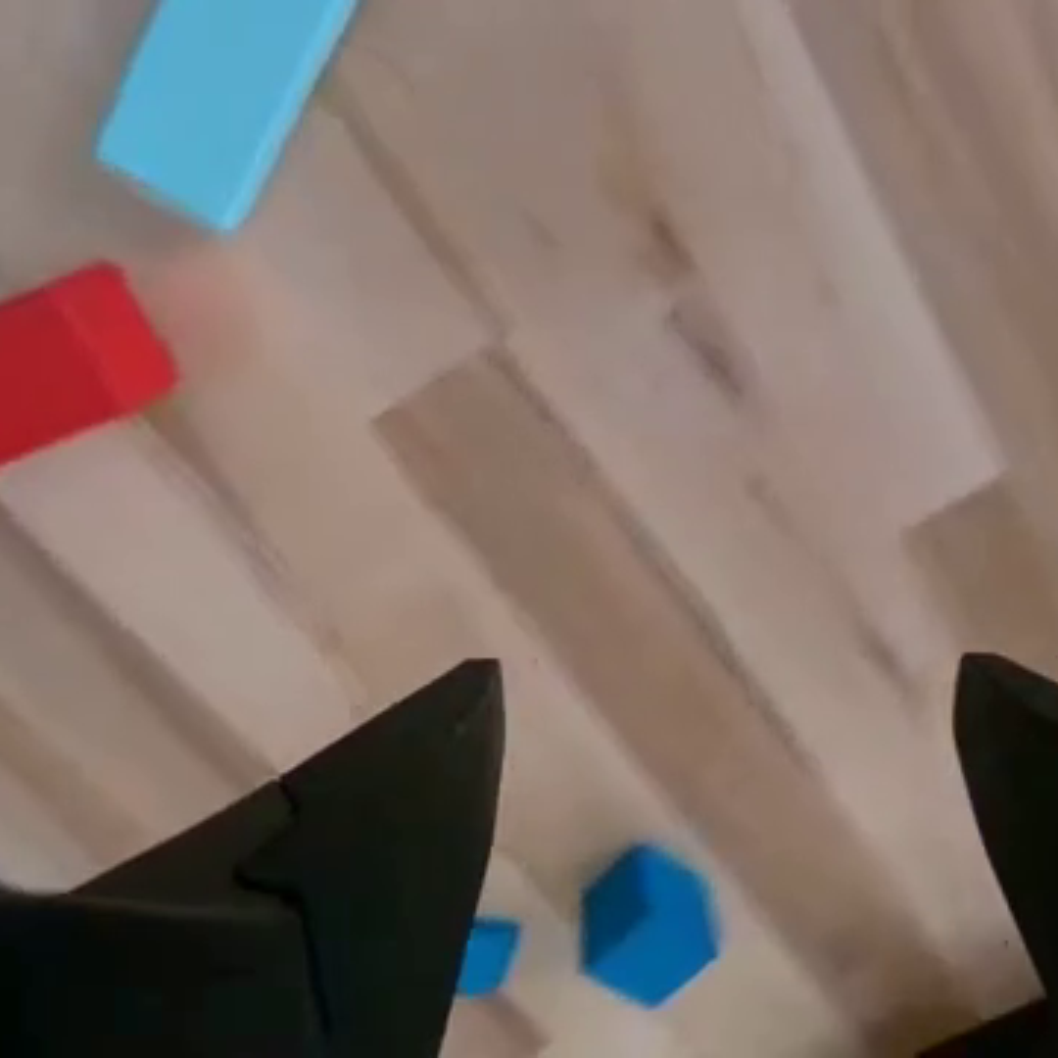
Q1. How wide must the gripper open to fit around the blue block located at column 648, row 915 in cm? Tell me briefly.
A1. The true width of the blue block located at column 648, row 915 is 4.4 cm.

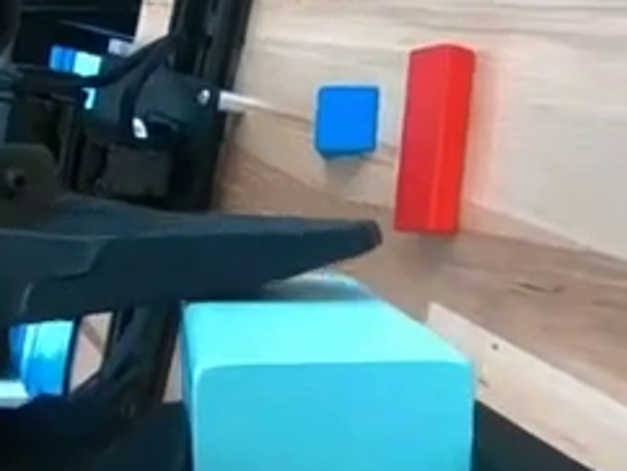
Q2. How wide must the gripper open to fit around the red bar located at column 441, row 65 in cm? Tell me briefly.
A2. The true width of the red bar located at column 441, row 65 is 2.5 cm.

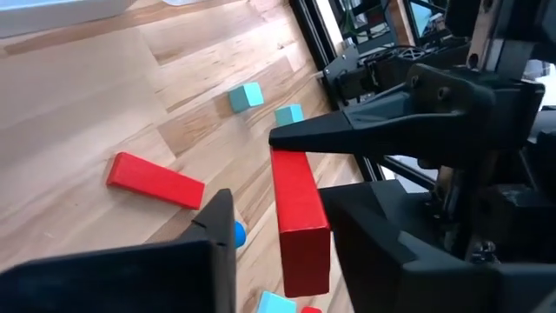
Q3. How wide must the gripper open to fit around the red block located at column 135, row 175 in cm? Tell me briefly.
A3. The true width of the red block located at column 135, row 175 is 2.7 cm.

